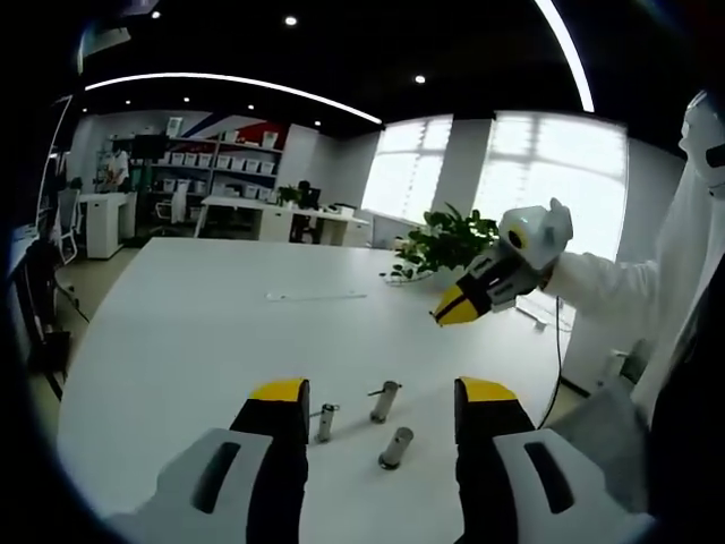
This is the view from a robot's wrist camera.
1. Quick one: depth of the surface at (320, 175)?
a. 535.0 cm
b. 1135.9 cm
a.
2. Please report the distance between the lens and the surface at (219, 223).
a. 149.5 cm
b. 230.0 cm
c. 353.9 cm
c.
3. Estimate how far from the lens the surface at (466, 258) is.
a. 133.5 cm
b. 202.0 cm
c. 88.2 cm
c.
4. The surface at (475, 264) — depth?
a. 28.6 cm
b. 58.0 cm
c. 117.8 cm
a.
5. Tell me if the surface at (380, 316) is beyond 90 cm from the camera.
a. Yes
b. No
b.
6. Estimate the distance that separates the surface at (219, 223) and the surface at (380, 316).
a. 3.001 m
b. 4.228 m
b.
